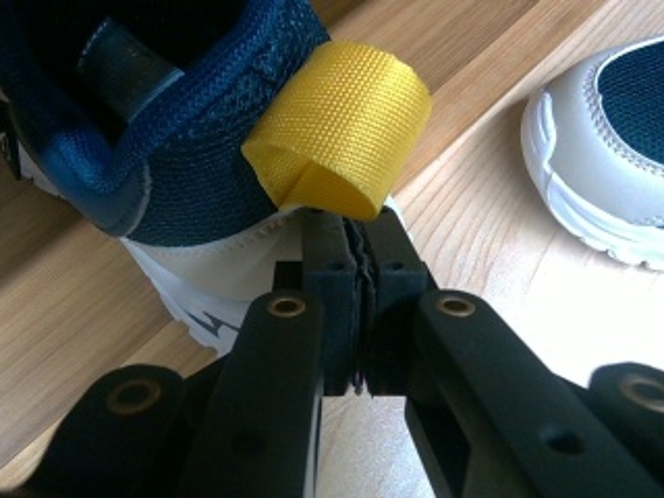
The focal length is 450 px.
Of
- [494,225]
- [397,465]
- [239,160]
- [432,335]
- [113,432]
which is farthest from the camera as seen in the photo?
[494,225]

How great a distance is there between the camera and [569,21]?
0.214 meters

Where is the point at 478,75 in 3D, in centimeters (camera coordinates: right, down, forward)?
(6.4, -7.6, 20.1)

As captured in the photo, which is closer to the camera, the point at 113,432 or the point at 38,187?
the point at 113,432

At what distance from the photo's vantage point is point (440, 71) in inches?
8.09

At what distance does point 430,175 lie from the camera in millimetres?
192

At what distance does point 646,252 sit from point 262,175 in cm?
15.1

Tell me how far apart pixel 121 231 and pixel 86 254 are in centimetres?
6.7

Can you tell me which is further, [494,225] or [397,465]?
[494,225]

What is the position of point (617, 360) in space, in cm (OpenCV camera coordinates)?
(10.6, 4.1, 17.1)

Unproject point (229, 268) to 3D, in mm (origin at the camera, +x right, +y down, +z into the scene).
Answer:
(-26, 5, 111)

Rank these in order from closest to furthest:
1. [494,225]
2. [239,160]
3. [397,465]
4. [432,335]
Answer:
[432,335], [239,160], [397,465], [494,225]

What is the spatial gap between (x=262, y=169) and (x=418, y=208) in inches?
4.00

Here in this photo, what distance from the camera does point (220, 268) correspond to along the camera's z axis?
0.111 metres

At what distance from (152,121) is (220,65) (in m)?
0.019

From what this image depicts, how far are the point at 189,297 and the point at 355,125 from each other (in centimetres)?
6.9

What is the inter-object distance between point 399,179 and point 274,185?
9.9 cm

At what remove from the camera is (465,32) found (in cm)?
21.3

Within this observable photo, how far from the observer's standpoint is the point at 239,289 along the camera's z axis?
0.113 metres

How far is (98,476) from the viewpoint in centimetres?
4.7

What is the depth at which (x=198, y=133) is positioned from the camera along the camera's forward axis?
0.100 meters

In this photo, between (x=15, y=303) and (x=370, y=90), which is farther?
(x=15, y=303)

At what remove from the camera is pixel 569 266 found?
0.181 m
